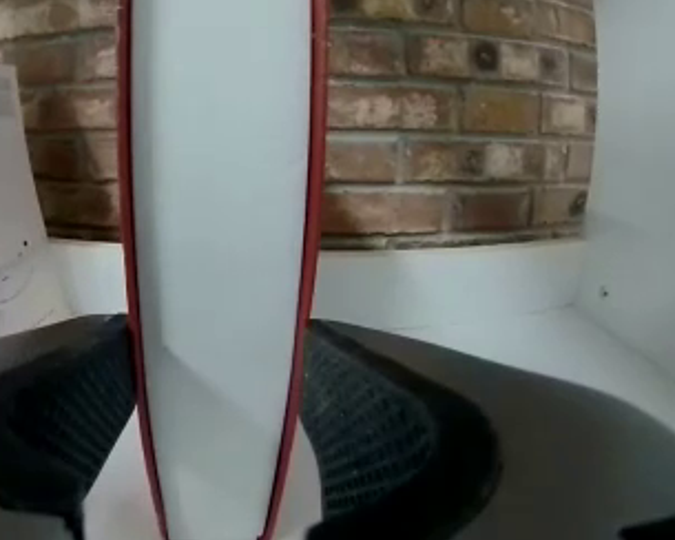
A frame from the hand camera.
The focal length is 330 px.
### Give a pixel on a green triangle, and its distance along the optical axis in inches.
Not in the image

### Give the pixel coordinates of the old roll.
Not found

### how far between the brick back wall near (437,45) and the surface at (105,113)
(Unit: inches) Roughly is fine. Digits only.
15

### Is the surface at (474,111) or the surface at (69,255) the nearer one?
surface at (69,255)

